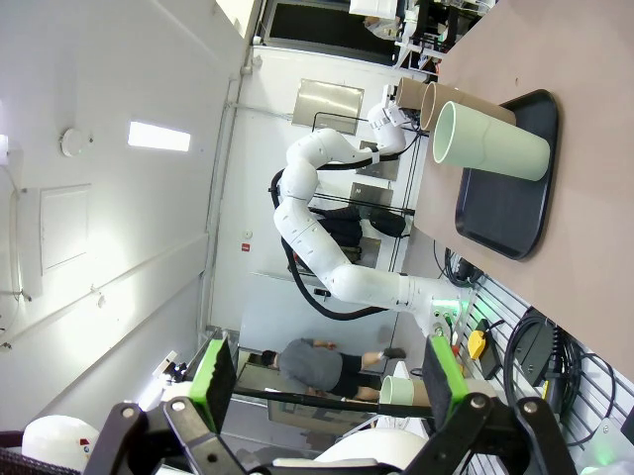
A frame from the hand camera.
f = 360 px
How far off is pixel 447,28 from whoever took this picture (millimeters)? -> 2449 mm
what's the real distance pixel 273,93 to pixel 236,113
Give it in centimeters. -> 56.1 cm
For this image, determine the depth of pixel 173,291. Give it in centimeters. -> 345.8 cm
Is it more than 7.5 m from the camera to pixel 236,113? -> no
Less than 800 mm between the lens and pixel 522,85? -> yes
